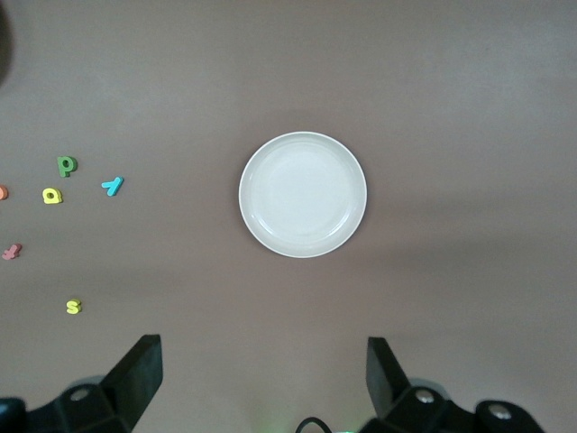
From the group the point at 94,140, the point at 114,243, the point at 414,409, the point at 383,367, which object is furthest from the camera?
the point at 114,243

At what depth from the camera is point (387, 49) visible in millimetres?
516

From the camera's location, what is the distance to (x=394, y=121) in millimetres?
539

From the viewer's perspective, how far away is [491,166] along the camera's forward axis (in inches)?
21.82

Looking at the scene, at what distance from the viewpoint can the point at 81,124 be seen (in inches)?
21.34

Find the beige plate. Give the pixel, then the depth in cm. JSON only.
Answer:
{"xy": [304, 193], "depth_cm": 56.1}

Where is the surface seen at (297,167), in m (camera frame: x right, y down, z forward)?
(0.010, -0.080, 0.550)

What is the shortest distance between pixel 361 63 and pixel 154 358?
50.1cm

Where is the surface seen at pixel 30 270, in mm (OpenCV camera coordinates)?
(-450, 90, 597)

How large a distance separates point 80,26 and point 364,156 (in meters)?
0.468

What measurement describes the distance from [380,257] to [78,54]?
1.867ft

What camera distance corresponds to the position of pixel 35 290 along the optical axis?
606 millimetres

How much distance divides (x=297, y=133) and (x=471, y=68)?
0.922 feet

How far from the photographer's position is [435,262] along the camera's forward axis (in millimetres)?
591

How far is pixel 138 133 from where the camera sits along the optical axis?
54.5cm

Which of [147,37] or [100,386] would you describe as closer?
[100,386]

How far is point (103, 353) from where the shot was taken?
635mm

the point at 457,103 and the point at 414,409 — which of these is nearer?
the point at 414,409
